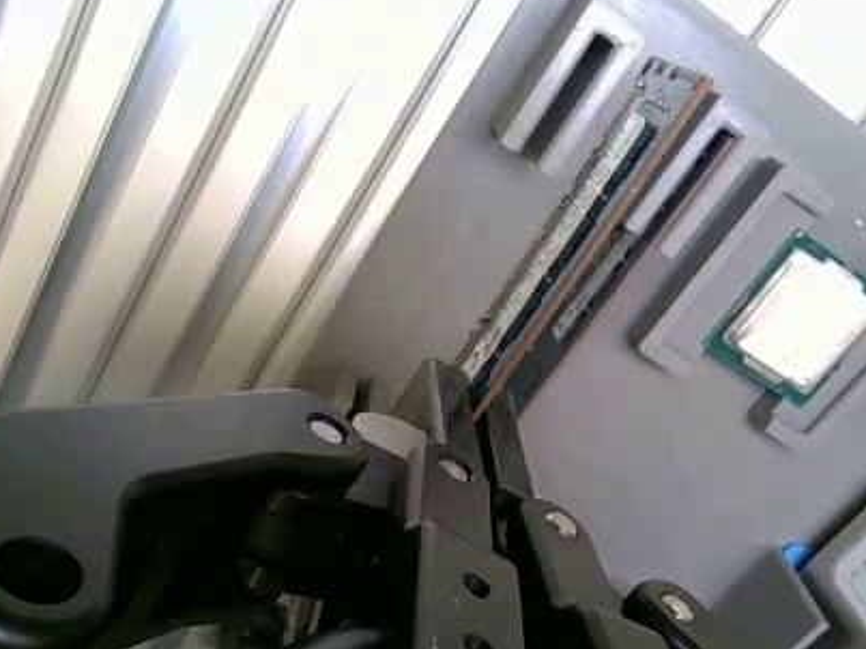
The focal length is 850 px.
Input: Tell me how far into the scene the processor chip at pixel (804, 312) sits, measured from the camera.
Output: 22.3 cm
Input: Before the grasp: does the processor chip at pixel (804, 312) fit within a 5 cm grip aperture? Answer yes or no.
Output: yes
